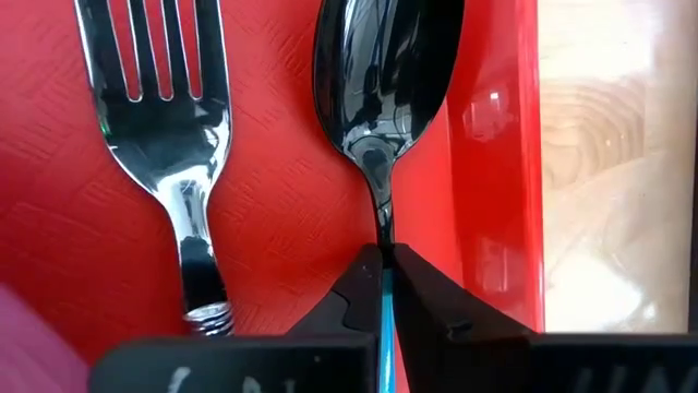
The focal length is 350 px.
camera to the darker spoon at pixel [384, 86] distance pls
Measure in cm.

9.1 centimeters

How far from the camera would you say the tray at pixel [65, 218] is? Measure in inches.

2.9 inches

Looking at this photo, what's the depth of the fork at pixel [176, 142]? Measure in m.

0.077 meters

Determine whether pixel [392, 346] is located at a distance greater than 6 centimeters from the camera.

Yes

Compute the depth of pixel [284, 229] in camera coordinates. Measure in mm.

98 millimeters

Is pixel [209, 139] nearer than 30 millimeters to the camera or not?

No

